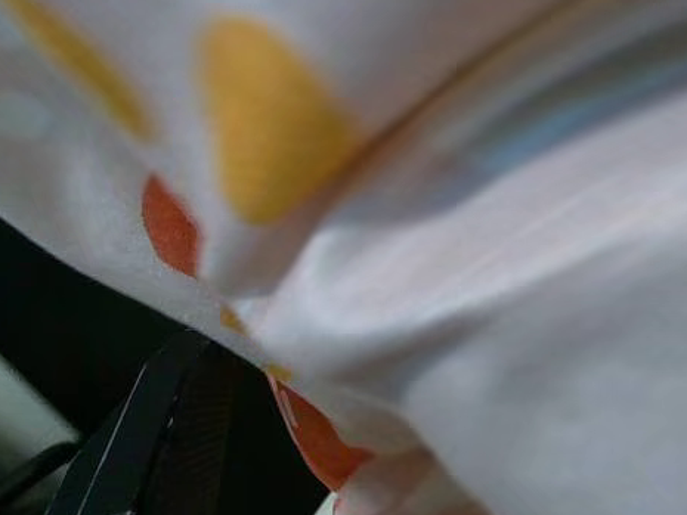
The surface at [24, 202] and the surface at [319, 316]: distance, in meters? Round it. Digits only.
0.05
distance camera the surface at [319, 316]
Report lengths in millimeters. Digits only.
65
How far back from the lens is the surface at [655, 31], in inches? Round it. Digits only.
2
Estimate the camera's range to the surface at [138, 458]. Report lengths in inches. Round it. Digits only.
3
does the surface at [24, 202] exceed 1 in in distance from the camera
Yep
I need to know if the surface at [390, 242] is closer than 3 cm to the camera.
Nope
